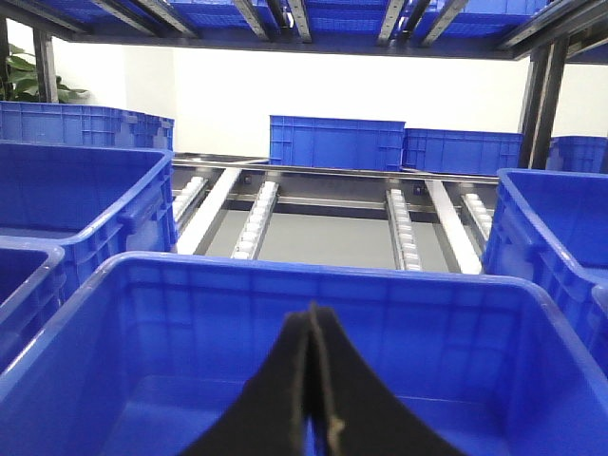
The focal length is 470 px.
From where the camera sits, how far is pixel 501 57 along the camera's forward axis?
193.6cm

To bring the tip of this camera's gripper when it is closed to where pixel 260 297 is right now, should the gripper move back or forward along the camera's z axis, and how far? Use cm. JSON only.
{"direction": "forward", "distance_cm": 36.6}

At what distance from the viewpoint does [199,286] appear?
484mm

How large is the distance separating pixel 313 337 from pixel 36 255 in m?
0.474

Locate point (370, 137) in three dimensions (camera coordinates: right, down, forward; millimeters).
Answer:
(218, -252, 1478)

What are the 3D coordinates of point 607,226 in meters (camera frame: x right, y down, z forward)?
(0.498, 0.015, 0.768)

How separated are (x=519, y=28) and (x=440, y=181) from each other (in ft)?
3.009

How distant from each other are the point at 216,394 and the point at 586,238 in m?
0.642

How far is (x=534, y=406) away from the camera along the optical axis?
0.427 metres

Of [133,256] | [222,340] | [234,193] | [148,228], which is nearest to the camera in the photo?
[133,256]

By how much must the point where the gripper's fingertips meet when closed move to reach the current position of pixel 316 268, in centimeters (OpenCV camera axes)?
(1.3, 1.9, 35.2)

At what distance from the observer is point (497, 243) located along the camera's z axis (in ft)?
2.432

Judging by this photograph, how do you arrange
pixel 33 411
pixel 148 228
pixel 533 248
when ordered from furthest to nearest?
1. pixel 148 228
2. pixel 533 248
3. pixel 33 411

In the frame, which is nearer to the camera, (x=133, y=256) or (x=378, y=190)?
(x=133, y=256)

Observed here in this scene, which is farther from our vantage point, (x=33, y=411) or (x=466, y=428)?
(x=466, y=428)

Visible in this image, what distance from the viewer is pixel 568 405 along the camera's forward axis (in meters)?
0.369

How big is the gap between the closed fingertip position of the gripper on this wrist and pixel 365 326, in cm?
38.5

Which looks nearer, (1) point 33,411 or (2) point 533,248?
(1) point 33,411

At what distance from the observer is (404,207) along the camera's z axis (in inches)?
41.41

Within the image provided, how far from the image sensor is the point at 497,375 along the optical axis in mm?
497

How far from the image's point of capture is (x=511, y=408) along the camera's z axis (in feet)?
1.552

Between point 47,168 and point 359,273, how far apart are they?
0.615 metres

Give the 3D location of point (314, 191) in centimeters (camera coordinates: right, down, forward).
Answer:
(3.4, -6.4, 115.1)

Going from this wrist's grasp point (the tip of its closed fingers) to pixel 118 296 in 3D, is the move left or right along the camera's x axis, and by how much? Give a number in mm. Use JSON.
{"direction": "left", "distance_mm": 188}

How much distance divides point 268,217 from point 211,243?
146 mm

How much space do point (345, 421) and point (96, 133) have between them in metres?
1.593

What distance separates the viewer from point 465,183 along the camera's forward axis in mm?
1107
